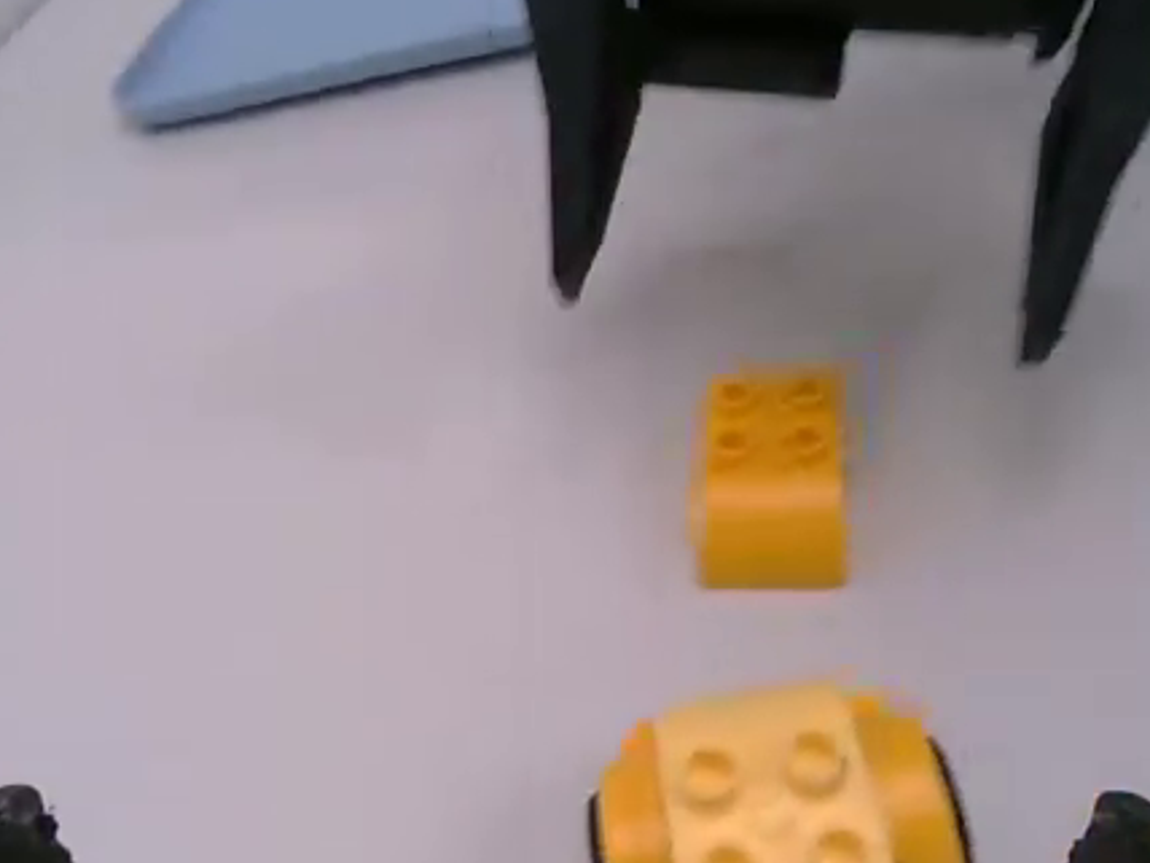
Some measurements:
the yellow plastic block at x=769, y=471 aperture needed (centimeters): 3.2
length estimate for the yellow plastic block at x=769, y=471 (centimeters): 5.1
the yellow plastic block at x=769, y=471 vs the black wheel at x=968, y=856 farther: yellow plastic block
